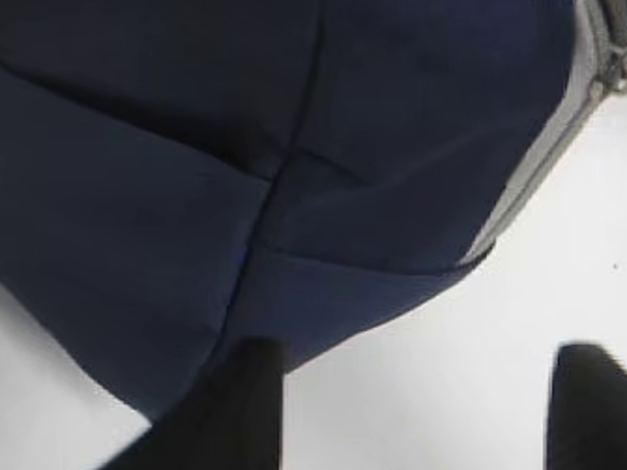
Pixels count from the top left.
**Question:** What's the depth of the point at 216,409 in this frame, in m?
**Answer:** Around 0.097 m.

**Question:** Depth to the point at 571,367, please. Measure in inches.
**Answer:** Around 4.2 in.

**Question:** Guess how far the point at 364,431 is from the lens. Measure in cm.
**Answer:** Around 36.4 cm.

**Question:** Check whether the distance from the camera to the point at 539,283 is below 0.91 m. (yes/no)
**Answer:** Yes.

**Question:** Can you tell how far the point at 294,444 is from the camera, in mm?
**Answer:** Around 354 mm.

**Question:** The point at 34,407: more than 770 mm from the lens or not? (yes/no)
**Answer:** No.

